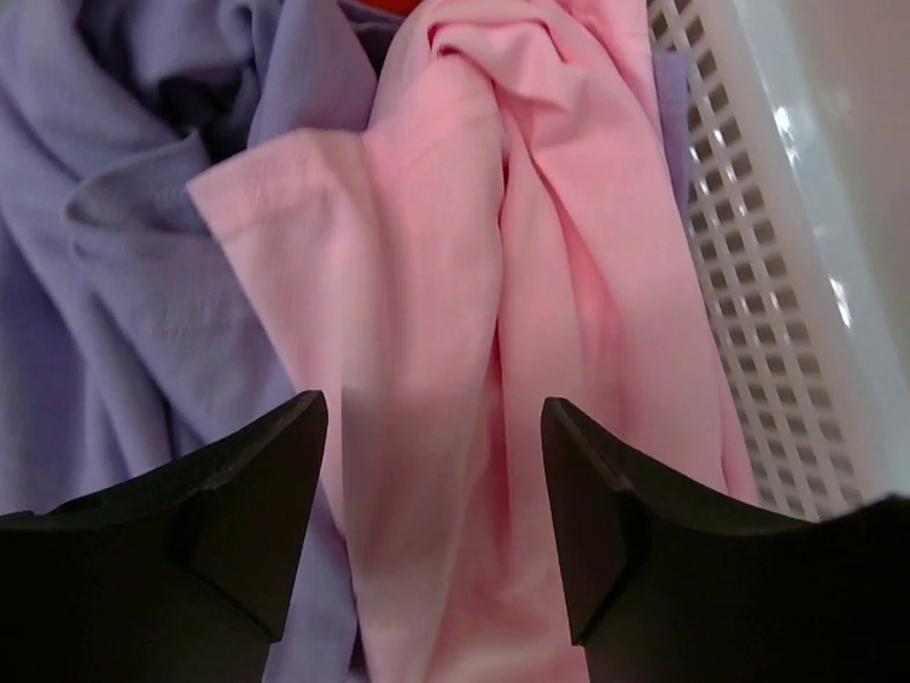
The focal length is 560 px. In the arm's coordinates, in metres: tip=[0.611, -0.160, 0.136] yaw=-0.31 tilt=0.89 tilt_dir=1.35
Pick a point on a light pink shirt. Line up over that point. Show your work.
Light pink shirt: at (465, 262)
Going straight down, the gripper lands at: (438, 406)
Offset right in the picture ~ 0.007 m
Offset up in the picture ~ 0.042 m
Picture right, in the arm's axes = (cos(yaw), sin(yaw)) = (cos(-0.31), sin(-0.31)) = (0.952, -0.305)
Picture up, in the arm's axes = (-sin(yaw), cos(yaw)) = (0.305, 0.952)
Move = offset right * picture right + offset up * picture up = 0.007 * (0.952, -0.305) + 0.042 * (0.305, 0.952) = (0.019, 0.038) m
Target = tip + move = (0.611, -0.160) + (0.019, 0.038) = (0.630, -0.122) m
Length of the move = sqrt(0.019**2 + 0.038**2) = 0.042 m
Lined up before the move (within 0.02 m)? 0.042 >= 0.02, so no
